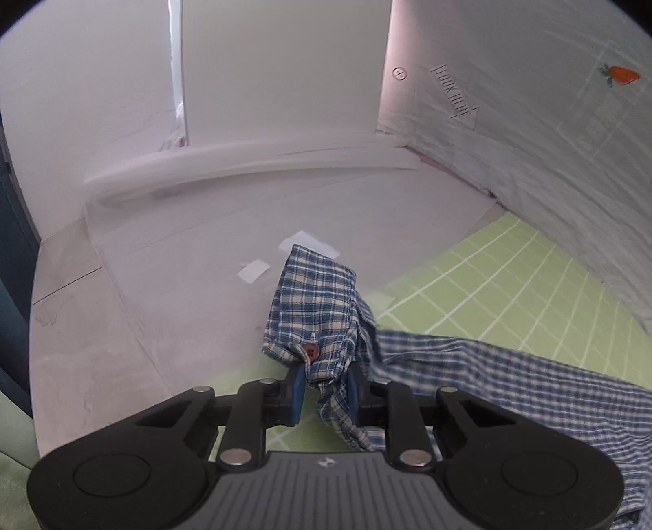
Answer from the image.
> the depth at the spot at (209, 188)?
Around 16.0 inches.
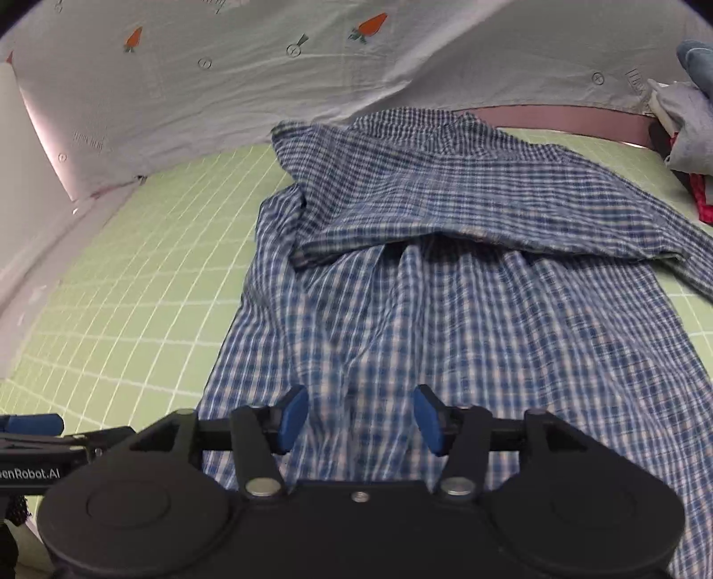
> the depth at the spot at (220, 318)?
Around 10.8 inches.
